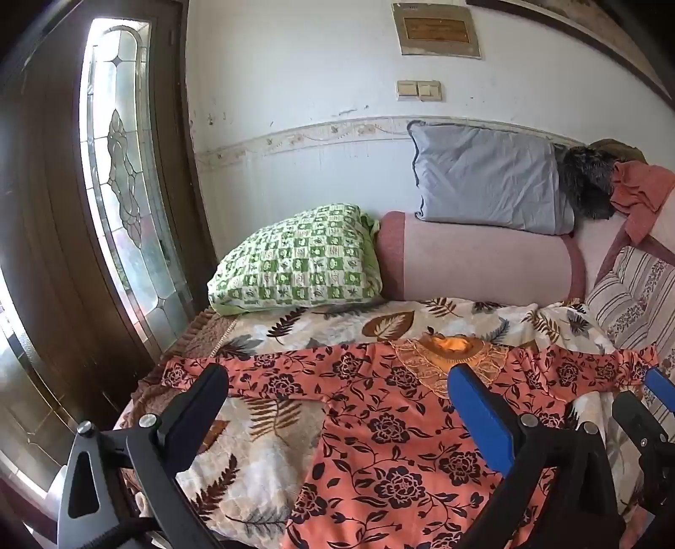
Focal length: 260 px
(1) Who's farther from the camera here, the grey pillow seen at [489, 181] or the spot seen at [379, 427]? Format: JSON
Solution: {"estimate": "grey pillow"}
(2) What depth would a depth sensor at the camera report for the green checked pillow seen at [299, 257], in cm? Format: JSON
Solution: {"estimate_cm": 71.4}
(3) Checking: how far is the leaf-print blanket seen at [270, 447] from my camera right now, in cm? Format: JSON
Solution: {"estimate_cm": 35.2}
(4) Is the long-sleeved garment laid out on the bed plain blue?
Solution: No, it is orange with a dark floral pattern.
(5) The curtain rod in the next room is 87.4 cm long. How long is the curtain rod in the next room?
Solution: The curtain rod in the next room is 87.4 cm long.
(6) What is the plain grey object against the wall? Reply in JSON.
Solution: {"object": "pillow"}
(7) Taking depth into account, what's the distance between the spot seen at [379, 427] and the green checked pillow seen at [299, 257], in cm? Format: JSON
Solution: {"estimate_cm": 48.6}
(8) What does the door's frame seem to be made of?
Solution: Dark wood
